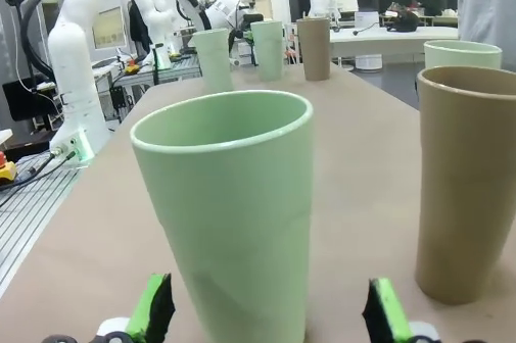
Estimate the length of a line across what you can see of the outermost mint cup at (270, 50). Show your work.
Physical size ≈ 7.0 cm
Opposite edges: (256, 52), (282, 50)
Size in pixels = √((282 − 256)² + (52 − 50)²) = 26 px
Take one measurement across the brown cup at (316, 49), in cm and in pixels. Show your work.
Physical size ≈ 7.4 cm
Opposite edges: (300, 49), (329, 49)
Size in pixels = 329 − 300 = 29 px
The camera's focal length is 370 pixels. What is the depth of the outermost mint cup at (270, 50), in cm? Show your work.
Distance from the camera = focal length × physical size ÷ size in pixels = 370 × 7.0 ÷ 26 = 99.6 cm
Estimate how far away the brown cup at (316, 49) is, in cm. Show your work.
Distance from the camera = focal length × physical size ÷ size in pixels = 370 × 7.4 ÷ 29 = 94.4 cm
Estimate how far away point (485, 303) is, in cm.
22.2
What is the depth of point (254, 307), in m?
0.181
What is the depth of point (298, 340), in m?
0.217
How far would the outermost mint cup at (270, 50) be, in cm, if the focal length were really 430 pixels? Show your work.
Distance from the camera = focal length × physical size ÷ size in pixels = 430 × 7.0 ÷ 26 = 115.8 cm
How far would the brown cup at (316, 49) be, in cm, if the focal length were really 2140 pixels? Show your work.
Distance from the camera = focal length × physical size ÷ size in pixels = 2140 × 7.4 ÷ 29 = 546.1 cm
